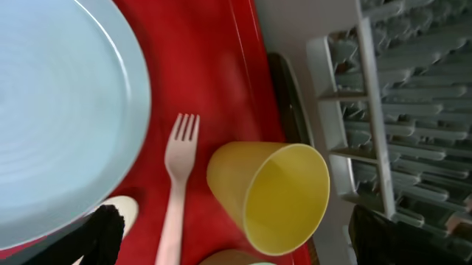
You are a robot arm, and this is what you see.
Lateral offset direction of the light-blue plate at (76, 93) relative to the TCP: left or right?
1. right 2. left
2. left

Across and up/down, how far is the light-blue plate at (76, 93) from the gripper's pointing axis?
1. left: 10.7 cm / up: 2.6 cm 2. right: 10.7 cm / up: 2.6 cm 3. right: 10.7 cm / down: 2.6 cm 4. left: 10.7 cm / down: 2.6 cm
1. left: 10.7 cm / up: 2.6 cm

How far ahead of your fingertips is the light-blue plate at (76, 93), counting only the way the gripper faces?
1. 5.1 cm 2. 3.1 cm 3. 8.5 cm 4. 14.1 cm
3. 8.5 cm

